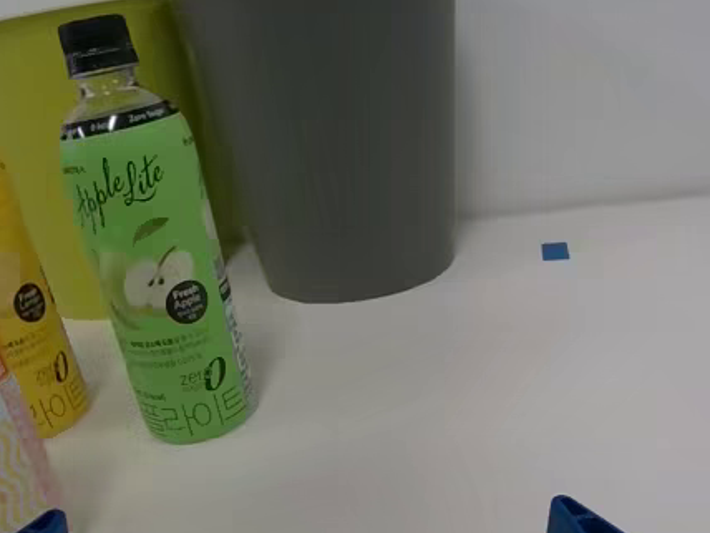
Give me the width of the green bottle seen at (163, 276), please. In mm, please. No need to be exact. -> 61 millimeters
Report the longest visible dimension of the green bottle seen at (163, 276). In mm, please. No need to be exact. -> 199 millimeters
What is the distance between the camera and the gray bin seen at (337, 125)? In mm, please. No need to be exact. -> 418 millimeters
